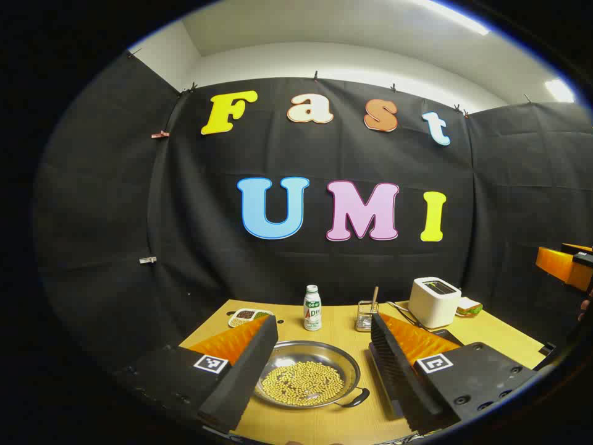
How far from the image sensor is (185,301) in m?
0.863

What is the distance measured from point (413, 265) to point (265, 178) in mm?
882

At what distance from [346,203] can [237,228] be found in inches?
20.62

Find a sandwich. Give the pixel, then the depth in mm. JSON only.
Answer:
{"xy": [469, 306], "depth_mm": 475}

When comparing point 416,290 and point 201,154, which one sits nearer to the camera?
point 416,290

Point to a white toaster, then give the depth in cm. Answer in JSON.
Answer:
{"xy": [434, 301], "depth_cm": 47.7}

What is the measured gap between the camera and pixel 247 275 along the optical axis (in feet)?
2.936

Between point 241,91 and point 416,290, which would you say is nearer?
point 416,290

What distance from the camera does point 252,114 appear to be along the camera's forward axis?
90.8 cm

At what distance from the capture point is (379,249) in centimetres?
87.4

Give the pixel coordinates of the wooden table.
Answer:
[330, 426]

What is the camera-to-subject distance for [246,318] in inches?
26.42

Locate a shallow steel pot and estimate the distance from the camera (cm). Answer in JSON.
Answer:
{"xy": [307, 376], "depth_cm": 36.8}

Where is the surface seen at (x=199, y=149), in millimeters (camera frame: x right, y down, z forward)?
(-543, -447, 919)

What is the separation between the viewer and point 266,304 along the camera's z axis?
0.843 metres

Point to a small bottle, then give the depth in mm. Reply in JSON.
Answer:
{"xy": [312, 308], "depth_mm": 601}

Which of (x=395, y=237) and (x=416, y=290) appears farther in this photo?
(x=395, y=237)

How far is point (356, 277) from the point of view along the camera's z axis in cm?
87.8

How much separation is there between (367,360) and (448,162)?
1.162 metres

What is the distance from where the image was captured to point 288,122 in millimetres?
896

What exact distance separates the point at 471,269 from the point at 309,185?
3.607ft

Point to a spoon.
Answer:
[375,295]

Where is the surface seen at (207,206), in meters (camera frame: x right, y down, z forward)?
(-0.441, -0.092, 0.902)
